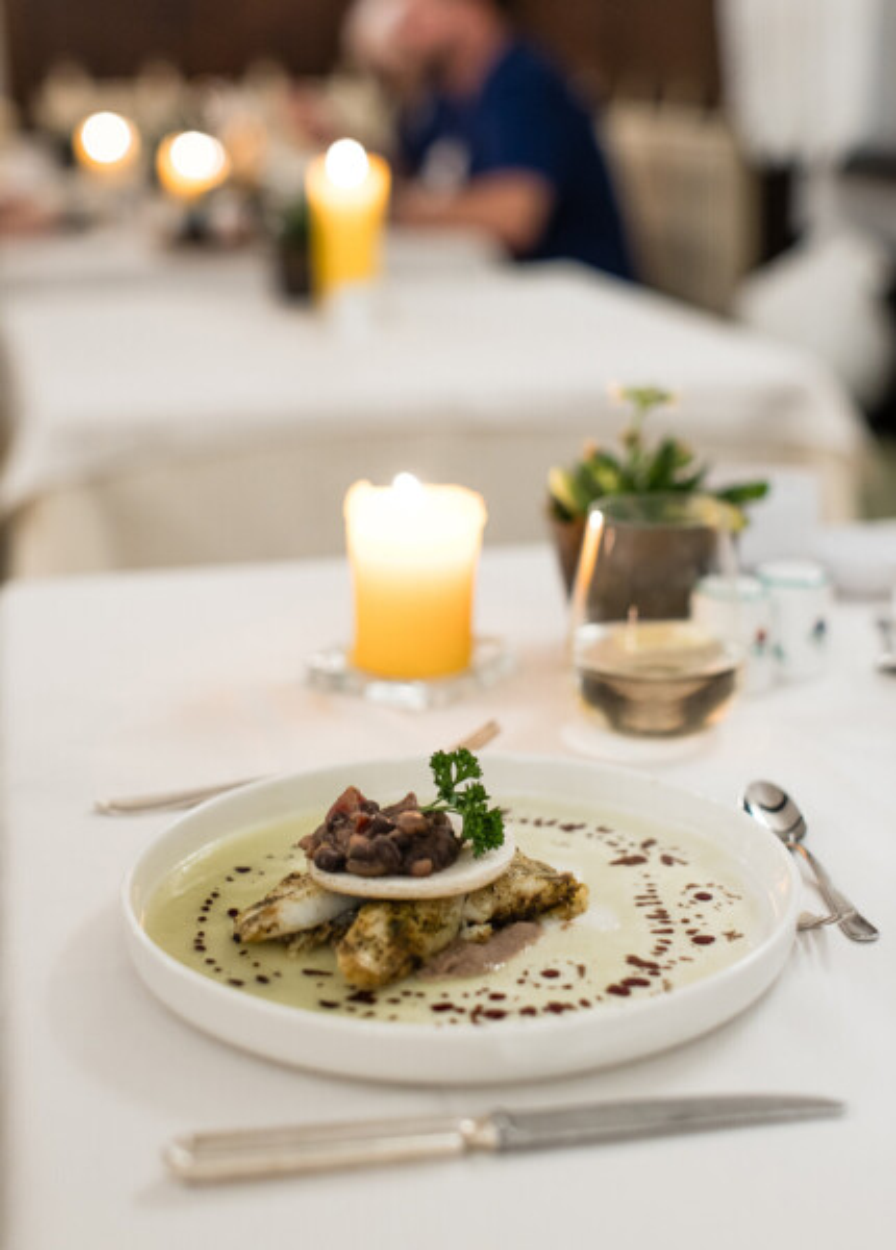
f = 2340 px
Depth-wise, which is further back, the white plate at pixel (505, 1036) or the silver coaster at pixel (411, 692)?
the silver coaster

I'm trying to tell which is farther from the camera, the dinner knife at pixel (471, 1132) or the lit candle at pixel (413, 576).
the lit candle

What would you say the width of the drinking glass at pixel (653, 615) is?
7.9 cm

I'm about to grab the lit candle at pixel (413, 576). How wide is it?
6.3 cm

